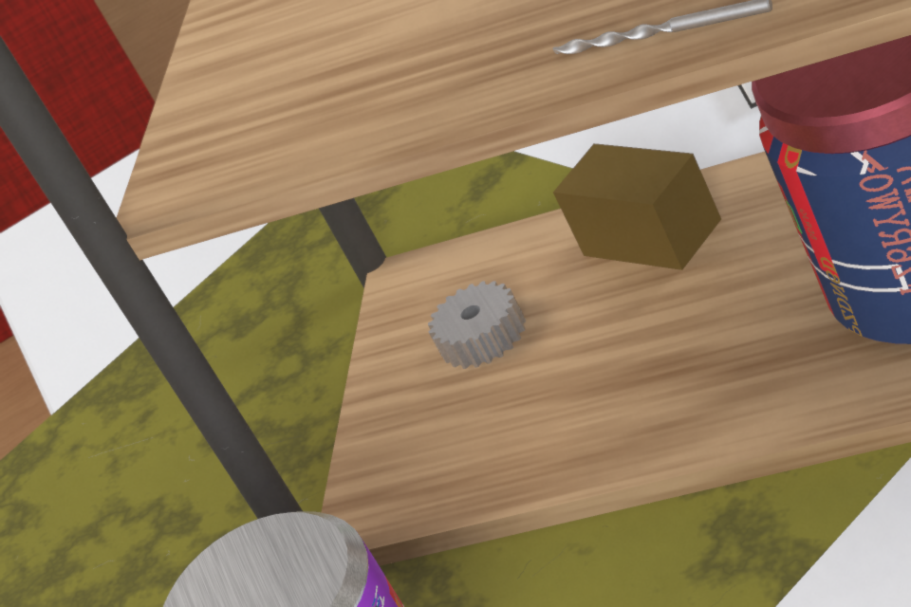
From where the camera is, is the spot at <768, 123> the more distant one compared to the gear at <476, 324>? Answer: no
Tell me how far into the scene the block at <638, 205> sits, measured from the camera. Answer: Somewhere near 82.7cm.
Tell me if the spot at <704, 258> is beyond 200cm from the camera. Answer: no
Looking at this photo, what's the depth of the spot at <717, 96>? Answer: 93.6cm from the camera.
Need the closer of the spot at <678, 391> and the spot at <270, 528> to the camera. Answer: The spot at <270, 528> is closer.
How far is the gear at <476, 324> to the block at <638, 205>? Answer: It comes to 7.7cm.
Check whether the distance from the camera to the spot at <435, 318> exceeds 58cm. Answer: yes
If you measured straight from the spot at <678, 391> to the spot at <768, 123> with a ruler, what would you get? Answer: Around 11.3cm, point to point.
